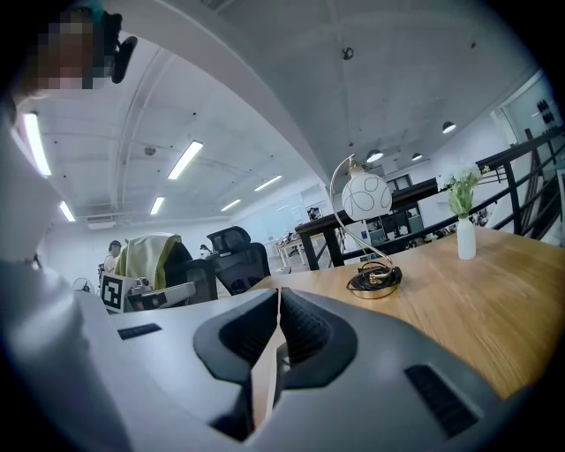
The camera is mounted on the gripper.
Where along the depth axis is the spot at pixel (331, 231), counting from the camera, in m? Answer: 0.70 m
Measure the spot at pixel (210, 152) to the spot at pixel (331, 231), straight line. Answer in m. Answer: 3.89 m
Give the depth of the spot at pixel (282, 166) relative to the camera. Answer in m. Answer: 5.11 m
